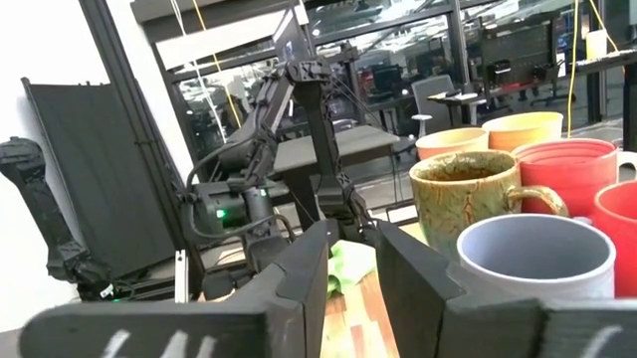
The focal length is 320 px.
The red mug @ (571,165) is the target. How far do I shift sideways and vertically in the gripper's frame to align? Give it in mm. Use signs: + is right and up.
210, -34
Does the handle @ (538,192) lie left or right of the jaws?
right
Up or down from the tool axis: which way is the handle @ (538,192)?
down
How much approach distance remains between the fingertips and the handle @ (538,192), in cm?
14
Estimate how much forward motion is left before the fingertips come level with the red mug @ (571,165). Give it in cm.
18
